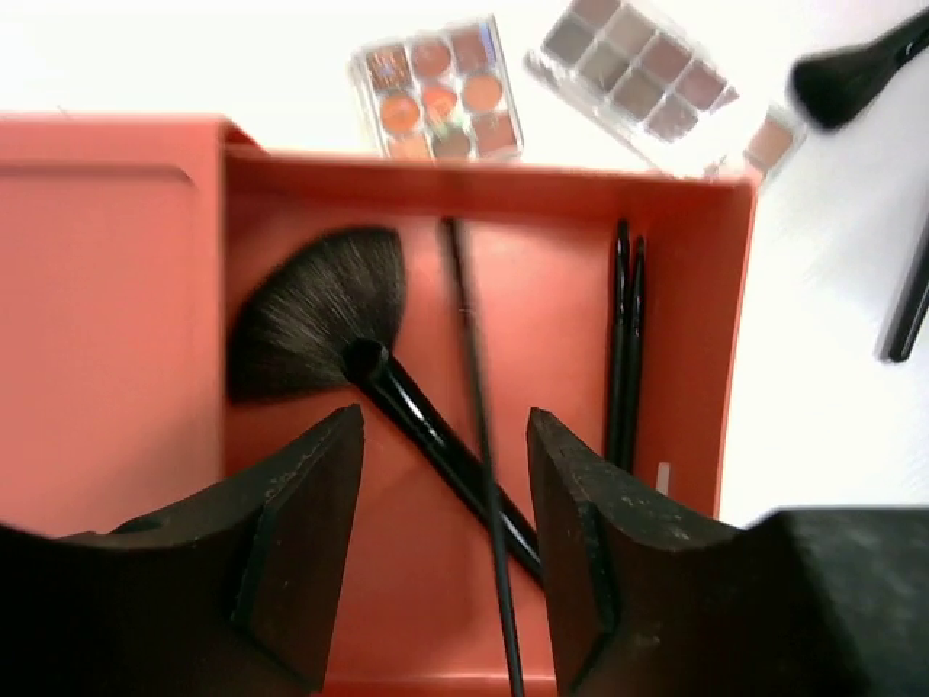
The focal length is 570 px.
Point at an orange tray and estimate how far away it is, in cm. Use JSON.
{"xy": [131, 209], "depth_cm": 13.5}
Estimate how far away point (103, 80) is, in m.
0.276
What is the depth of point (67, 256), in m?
0.136
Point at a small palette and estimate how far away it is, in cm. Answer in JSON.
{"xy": [437, 98], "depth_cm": 27.2}
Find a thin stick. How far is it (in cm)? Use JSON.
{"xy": [466, 311], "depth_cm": 20.0}
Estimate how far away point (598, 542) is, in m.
0.070
